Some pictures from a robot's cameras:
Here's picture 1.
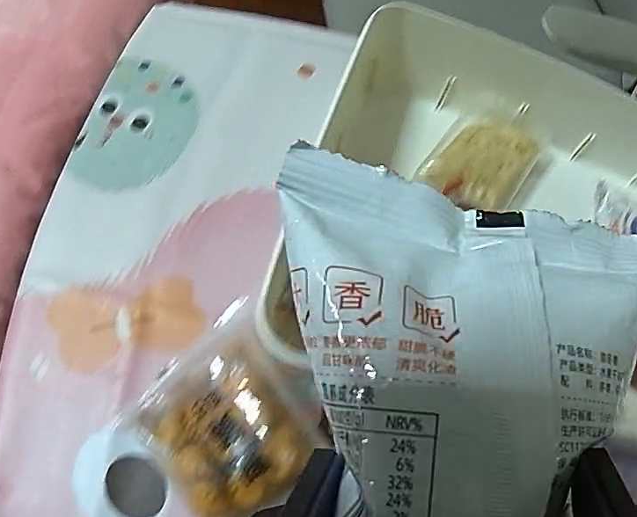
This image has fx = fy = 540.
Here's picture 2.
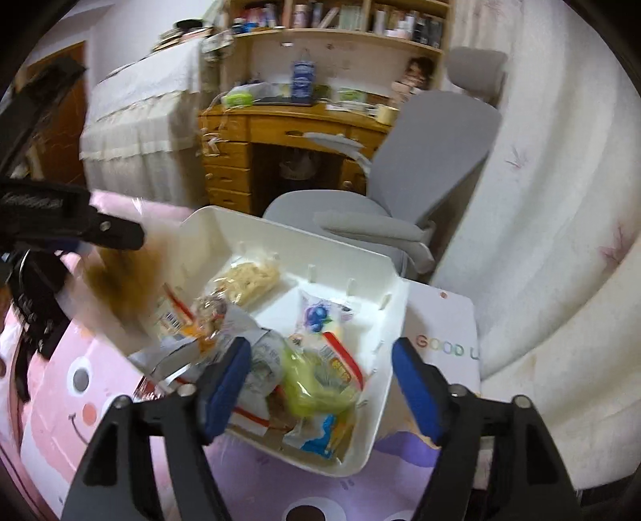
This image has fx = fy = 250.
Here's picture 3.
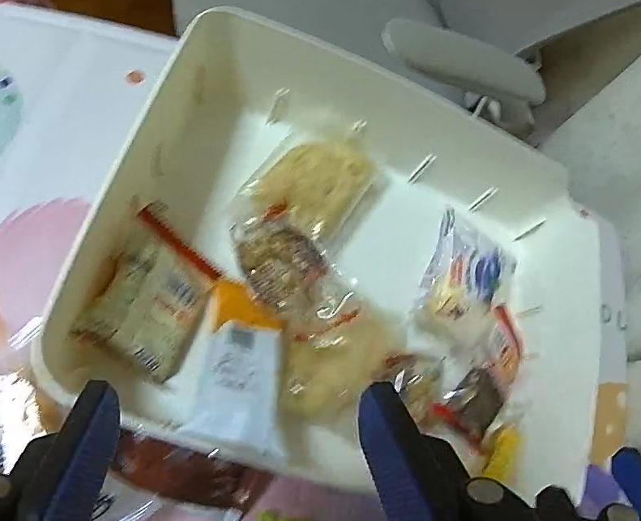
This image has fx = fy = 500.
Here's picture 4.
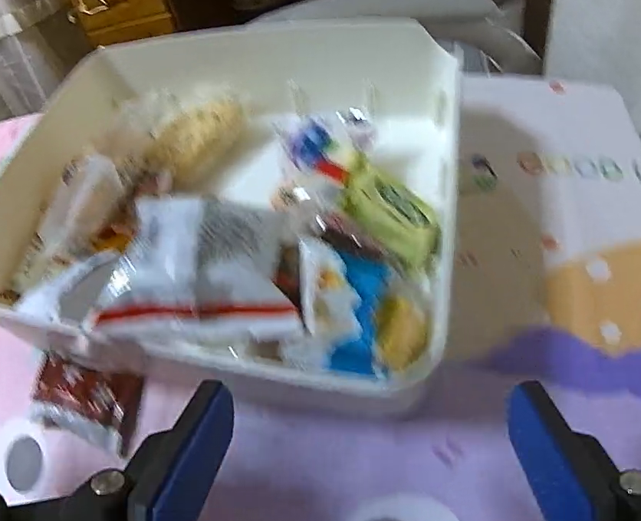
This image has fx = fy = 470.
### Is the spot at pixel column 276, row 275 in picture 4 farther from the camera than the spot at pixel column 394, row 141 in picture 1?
no

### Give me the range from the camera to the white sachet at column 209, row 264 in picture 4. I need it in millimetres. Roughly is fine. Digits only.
201

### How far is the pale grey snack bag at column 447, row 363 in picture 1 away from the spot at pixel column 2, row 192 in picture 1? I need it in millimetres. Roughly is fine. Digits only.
547

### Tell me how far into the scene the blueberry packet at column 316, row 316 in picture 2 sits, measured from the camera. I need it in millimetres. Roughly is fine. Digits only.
271

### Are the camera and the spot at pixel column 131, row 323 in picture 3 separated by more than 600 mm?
no

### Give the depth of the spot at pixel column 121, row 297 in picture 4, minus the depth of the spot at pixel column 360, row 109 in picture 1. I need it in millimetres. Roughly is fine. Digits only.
-196

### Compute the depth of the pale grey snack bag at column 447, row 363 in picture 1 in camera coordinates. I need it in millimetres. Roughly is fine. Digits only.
94

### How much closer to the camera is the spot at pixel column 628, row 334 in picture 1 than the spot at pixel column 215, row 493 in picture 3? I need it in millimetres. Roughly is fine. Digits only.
148

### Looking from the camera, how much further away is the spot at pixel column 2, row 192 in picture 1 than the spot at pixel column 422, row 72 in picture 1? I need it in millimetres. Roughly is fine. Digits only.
112

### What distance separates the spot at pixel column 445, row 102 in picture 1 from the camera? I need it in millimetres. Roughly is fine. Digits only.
402

